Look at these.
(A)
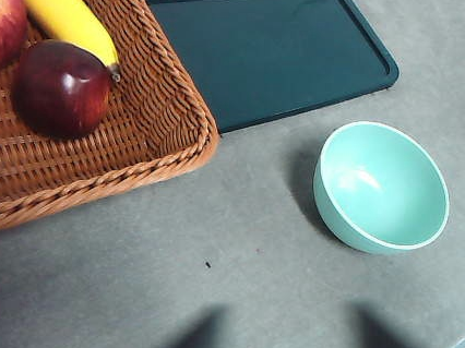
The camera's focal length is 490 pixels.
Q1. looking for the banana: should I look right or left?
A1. Left

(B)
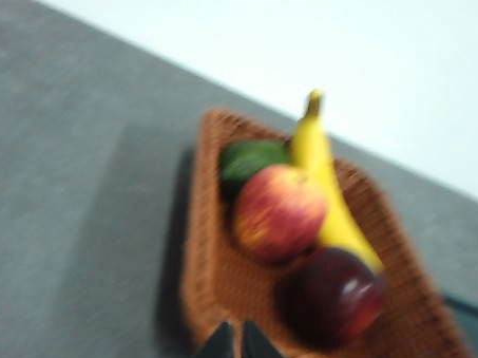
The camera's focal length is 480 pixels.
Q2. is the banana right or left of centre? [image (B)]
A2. Right

